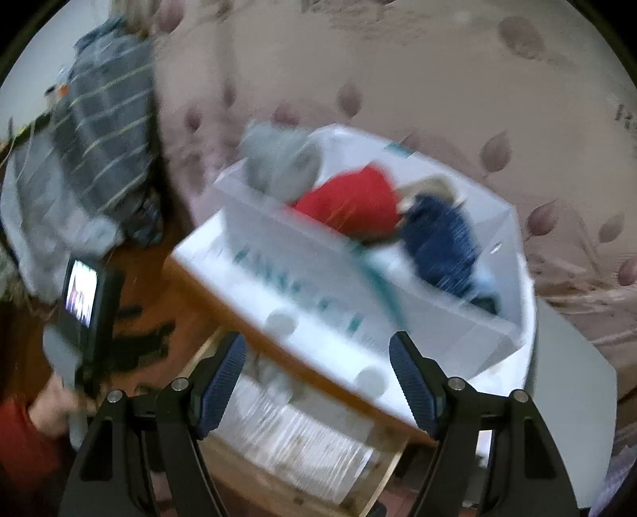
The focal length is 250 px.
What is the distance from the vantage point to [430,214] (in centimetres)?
18.9

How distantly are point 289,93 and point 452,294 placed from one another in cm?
50.6

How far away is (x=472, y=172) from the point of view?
36.9 centimetres

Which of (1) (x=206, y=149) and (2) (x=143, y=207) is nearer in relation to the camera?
(1) (x=206, y=149)

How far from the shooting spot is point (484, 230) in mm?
299

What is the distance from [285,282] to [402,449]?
31.3 cm

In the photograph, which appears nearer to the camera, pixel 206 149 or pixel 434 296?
pixel 434 296

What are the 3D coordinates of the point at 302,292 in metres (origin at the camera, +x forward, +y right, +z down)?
(0.238, -0.015, 0.022)

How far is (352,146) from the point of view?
0.337 meters

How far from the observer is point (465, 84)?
0.843ft

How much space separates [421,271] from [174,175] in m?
0.765

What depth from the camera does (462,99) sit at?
0.280m

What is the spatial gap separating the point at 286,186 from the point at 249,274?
113mm

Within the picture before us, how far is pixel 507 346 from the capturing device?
13.7cm

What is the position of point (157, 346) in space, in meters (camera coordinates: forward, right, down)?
(0.223, -0.180, 0.086)

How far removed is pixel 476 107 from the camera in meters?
0.275

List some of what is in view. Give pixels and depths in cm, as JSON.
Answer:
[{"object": "drawer", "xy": [306, 447], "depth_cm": 34.3}, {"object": "red garment", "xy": [354, 203], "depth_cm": 19.9}, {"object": "white box", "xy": [397, 294], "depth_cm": 16.3}]

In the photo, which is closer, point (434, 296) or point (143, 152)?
point (434, 296)
